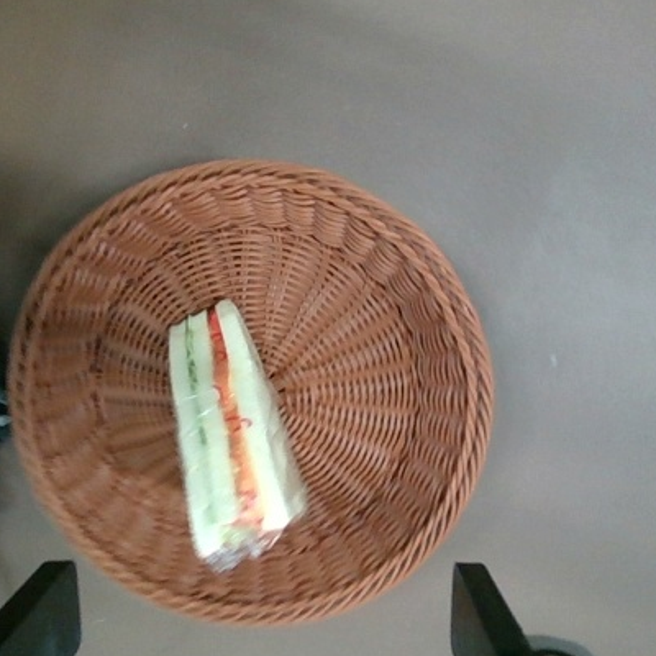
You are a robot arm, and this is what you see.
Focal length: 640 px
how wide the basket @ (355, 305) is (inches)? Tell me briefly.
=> From the image, the width of the basket @ (355, 305) is estimated at 11.3 inches.
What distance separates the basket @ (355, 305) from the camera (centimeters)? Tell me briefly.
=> The basket @ (355, 305) sits 40.7 centimeters from the camera.
